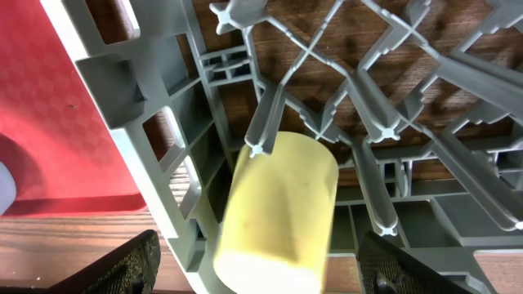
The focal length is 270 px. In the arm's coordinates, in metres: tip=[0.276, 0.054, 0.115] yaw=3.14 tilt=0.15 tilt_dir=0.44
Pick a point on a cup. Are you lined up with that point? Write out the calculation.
Cup: at (282, 205)
Going straight down, the gripper lands at: (276, 144)
Gap right in the image ~ 0.006 m
Gap up in the image ~ -0.022 m
Image right, in the arm's axes = (cos(yaw), sin(yaw)) = (cos(3.14), sin(3.14)) = (-1.000, 0.002)
Image up, in the arm's axes = (-sin(yaw), cos(yaw)) = (-0.002, -1.000)
Move = gap right * image right + gap up * image up = 0.006 * (-1.000, 0.002) + (-0.022) * (-0.002, -1.000) = (-0.006, 0.022) m
Goal = tip + move = (0.276, 0.054) + (-0.006, 0.022) = (0.270, 0.076) m
Length of the move = sqrt((-0.006)**2 + 0.022**2) = 0.023 m
Lined up (within 0.02 m)? 0.023 >= 0.02, so no
